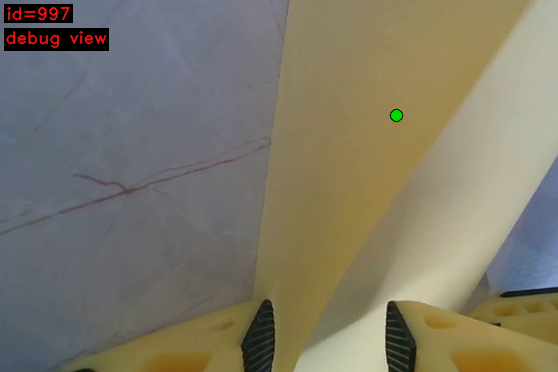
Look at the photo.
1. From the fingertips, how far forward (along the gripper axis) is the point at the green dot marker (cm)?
2.4 centimetres.
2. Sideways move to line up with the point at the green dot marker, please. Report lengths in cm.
1.6 centimetres right.
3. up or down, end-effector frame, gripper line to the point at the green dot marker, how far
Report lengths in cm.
3.9 centimetres up.
